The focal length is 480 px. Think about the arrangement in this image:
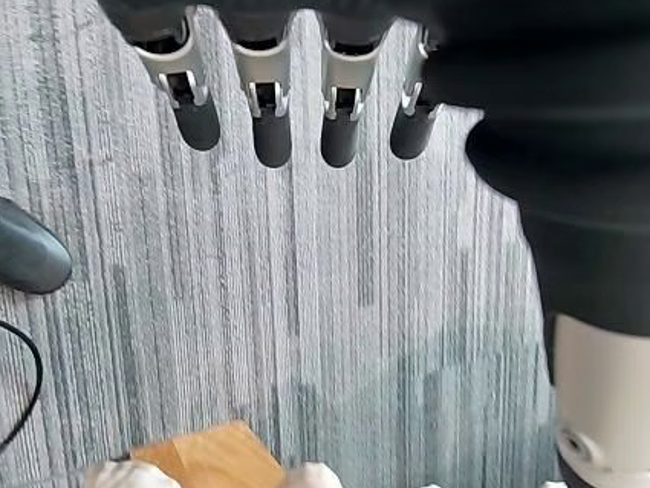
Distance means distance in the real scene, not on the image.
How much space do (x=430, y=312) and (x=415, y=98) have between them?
0.655m

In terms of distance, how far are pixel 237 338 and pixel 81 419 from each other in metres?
0.189

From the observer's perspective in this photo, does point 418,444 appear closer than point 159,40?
No

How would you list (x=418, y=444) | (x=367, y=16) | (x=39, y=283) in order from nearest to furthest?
(x=367, y=16) < (x=39, y=283) < (x=418, y=444)

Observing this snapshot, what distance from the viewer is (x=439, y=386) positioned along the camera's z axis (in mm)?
780

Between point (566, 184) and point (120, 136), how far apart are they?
542 millimetres

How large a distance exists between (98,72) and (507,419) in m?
0.818

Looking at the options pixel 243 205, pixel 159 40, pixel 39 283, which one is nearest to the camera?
pixel 159 40

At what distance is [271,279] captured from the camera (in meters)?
0.634

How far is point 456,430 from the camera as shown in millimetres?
804

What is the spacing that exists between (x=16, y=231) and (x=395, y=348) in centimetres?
51.1

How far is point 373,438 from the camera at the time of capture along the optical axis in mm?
730

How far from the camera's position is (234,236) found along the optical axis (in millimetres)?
603

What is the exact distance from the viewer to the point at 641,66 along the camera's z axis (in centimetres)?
5.3

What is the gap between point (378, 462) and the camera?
736 millimetres

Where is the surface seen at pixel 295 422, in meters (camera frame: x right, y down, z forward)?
(-0.041, 0.249, 0.660)

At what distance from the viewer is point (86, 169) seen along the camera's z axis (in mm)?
519

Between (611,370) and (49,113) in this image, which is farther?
(49,113)

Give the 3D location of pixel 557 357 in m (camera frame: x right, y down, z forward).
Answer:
(0.043, 0.021, 0.088)

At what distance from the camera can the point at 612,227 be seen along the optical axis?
66mm

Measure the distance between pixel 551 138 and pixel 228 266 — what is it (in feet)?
1.837

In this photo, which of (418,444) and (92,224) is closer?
(92,224)

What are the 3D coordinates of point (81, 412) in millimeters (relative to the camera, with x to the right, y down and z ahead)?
(-266, 185, 530)
